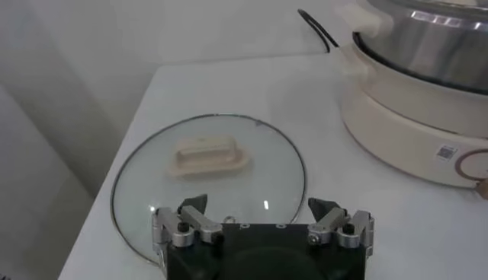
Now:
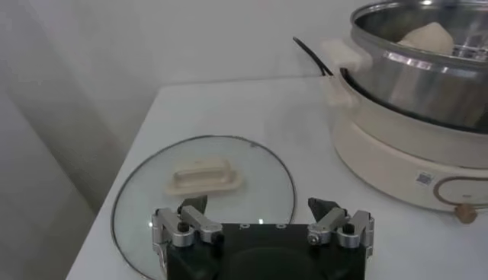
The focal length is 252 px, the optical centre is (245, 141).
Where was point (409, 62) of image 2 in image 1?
[435, 20]
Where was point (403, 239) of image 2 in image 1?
[422, 216]
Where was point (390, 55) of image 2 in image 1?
[414, 13]
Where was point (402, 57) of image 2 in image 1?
[427, 15]
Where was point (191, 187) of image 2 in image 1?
[194, 167]
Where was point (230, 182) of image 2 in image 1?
[236, 161]
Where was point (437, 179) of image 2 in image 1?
[459, 152]
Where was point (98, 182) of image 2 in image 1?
[97, 168]
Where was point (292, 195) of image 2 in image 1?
[302, 174]
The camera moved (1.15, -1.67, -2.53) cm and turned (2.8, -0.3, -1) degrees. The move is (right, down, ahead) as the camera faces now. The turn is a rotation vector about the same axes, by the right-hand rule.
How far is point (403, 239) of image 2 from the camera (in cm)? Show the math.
In image 1: (422, 216)
Lens distortion: small
Without the rotation = (422, 216) rotated by (-2.8, 0.3, 1) degrees = (425, 233)
Shift in x = 425 - 403 = 22 px
Pixels from centre = 425 - 245 = 180 px
Depth = (focal length * move right - pixels from centre * move ahead) / shift = (252 * 1.15 - 180 * (-2.53)) / 22 = (289.8 - (-455.4)) / 22 = 745.2 / 22 = 33.9 cm
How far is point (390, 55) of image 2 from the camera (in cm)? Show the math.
In image 1: (414, 13)
Lens distortion: small
Without the rotation = (414, 13) rotated by (-2.8, 0.3, 1) degrees = (414, 31)
Shift in x = 414 - 390 = 24 px
Pixels from centre = 414 - 245 = 169 px
Depth = (focal length * move right - pixels from centre * move ahead) / shift = (252 * 1.15 - 169 * (-2.53)) / 24 = (289.8 - (-427.57)) / 24 = 717.37 / 24 = 29.9 cm
